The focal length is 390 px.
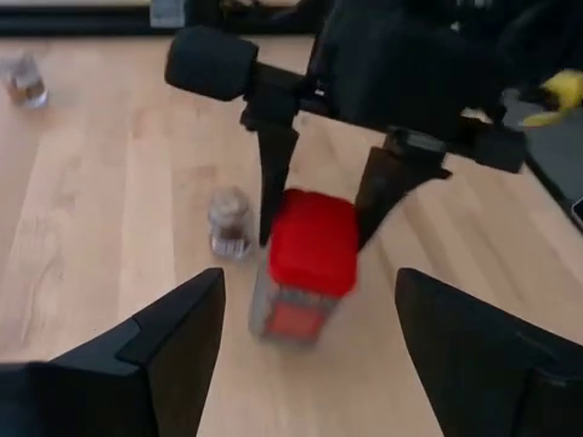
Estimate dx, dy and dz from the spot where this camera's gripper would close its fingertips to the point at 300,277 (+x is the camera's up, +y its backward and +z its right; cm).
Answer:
(-0.9, -8.5, -0.1)

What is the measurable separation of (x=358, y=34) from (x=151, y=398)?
15.8 centimetres

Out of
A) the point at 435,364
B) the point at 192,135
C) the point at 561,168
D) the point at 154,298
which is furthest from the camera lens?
the point at 561,168

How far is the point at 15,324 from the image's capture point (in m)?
0.292

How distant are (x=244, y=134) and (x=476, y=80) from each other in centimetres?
35.1

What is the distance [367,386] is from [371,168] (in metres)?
0.167

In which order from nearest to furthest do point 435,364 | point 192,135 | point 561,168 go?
point 435,364, point 192,135, point 561,168

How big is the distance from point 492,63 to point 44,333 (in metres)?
0.332

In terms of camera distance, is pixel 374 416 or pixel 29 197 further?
pixel 29 197

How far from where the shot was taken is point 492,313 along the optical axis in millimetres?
78

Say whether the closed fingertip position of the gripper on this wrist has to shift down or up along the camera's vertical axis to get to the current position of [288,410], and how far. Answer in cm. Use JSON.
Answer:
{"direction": "down", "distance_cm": 11.7}

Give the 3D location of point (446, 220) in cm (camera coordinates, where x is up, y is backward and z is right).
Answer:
(-0.2, -41.6, 16.1)

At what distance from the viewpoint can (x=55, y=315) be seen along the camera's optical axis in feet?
0.986

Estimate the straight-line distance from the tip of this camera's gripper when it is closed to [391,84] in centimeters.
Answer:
8.3

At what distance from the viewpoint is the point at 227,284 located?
337 mm

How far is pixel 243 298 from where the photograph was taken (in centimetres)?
33.1

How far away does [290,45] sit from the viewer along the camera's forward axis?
61.2 cm

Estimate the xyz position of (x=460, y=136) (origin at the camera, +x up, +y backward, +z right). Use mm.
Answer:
(42, -208, 87)

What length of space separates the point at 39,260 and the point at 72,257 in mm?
27

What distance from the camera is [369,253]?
377 millimetres

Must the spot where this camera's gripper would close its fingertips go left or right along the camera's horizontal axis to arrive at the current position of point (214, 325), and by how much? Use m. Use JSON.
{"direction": "left", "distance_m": 0.023}

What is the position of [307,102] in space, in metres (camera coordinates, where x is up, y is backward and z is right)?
(0.059, -0.202, 0.008)

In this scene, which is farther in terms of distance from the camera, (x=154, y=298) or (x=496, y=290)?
(x=496, y=290)

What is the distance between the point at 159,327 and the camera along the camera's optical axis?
69 mm

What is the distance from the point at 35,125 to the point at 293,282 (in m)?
0.403

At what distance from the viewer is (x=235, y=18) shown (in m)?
0.608

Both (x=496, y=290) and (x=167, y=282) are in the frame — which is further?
(x=496, y=290)
